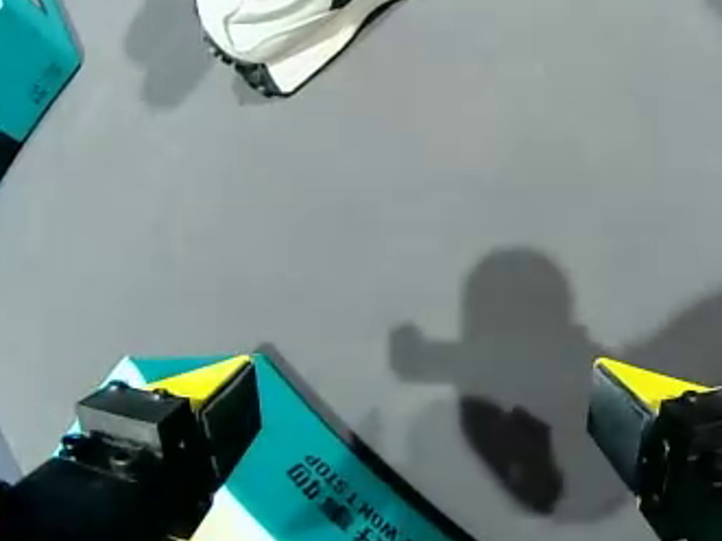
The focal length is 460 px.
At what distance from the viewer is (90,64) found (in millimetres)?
427

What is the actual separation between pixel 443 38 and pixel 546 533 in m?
0.377

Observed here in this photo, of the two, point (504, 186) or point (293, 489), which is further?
point (504, 186)

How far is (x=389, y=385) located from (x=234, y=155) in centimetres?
21.1

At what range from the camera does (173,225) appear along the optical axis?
36.2 cm

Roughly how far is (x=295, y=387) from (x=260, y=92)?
230 mm

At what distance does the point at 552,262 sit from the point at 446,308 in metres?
0.077

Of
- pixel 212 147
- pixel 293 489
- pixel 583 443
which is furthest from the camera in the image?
pixel 212 147

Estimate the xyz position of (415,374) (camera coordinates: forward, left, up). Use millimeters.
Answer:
(300, -34, -69)

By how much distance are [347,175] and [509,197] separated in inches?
4.56

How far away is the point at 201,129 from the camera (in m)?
0.368

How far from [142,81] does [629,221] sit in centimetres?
44.9

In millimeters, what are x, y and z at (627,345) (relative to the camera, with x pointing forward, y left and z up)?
(266, -171, -55)

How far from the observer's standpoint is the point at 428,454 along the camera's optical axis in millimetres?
291

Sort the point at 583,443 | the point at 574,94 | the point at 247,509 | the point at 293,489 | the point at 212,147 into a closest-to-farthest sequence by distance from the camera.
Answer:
the point at 247,509 → the point at 293,489 → the point at 583,443 → the point at 574,94 → the point at 212,147

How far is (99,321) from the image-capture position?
0.372m

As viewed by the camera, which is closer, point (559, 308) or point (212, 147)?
point (559, 308)

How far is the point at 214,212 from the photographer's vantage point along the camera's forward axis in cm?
35.3

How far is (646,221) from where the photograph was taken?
0.888ft

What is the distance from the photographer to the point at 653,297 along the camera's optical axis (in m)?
0.264

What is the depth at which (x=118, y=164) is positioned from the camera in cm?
38.9

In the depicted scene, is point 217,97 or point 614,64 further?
point 217,97

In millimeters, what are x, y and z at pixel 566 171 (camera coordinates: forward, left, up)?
(289, -140, 67)
